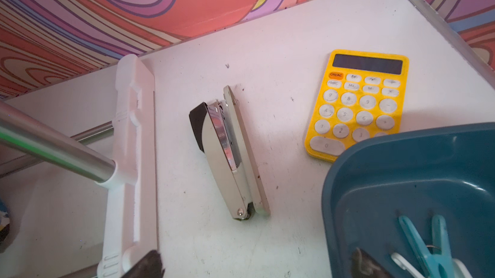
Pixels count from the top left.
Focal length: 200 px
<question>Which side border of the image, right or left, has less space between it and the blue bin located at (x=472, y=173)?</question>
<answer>right</answer>
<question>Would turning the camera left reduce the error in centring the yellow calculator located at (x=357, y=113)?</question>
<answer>no</answer>
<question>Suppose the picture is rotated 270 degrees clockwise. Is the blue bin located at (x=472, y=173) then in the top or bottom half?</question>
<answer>top</answer>
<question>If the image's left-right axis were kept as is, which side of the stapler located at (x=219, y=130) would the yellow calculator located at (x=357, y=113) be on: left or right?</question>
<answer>right</answer>
